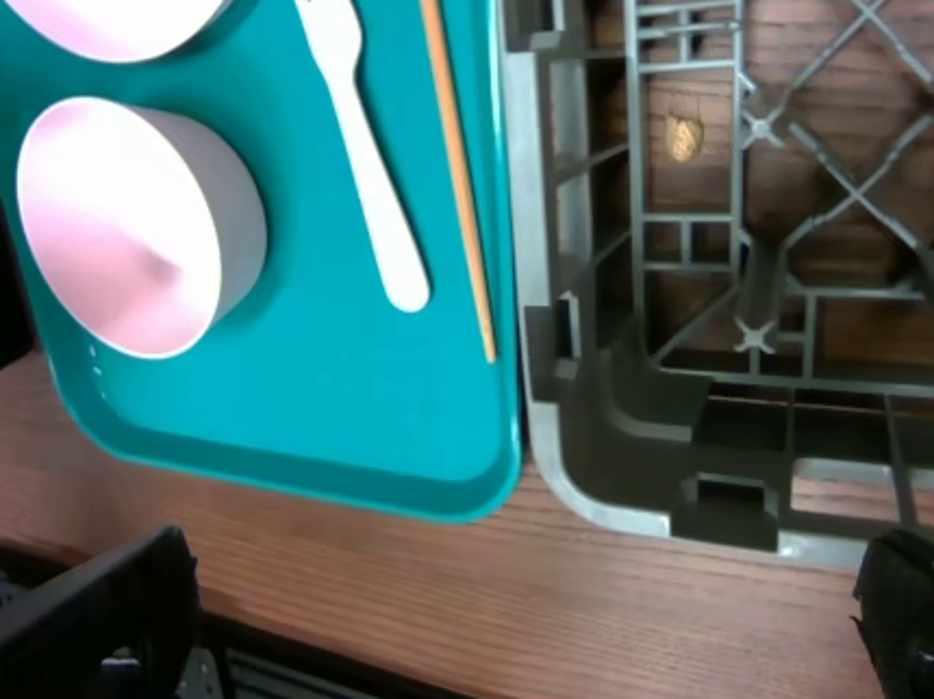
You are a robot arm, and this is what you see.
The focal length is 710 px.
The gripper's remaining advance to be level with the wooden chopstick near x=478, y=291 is 21.0 centimetres.
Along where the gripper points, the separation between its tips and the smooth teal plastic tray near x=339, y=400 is 23.8 centimetres.
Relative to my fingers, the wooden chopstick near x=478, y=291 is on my left.
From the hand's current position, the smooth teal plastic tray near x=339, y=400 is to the left.
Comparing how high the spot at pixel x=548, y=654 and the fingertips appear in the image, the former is lower.
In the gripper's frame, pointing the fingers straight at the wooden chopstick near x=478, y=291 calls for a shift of 2.3 centimetres left and 5.0 centimetres down.
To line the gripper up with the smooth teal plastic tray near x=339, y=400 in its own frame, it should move 9.8 centimetres left and 12.3 centimetres down.
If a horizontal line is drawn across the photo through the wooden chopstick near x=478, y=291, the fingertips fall below it.
